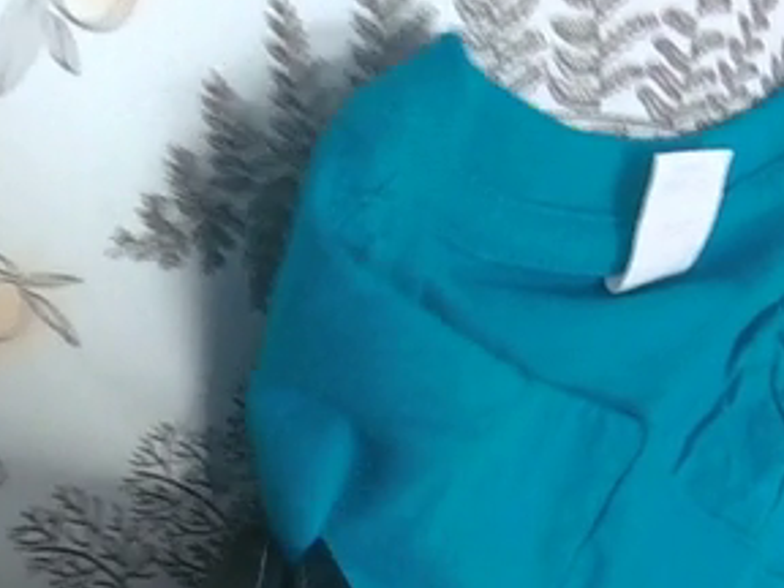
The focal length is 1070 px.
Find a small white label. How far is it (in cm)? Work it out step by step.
Location: (681, 202)
Opposite edges: (649, 281), (700, 150)
Size in pixels = √((700 - 649)² + (281 - 150)²) = 141 px
Actual size ≈ 2.5 cm
Depth = focal length · actual size / size in pixels = 1070 · 2.5 / 141 = 19.0 cm
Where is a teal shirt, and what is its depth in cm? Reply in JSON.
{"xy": [447, 317], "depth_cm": 15.7}
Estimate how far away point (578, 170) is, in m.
0.166
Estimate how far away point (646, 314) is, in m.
0.202
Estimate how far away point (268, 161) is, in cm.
12.5
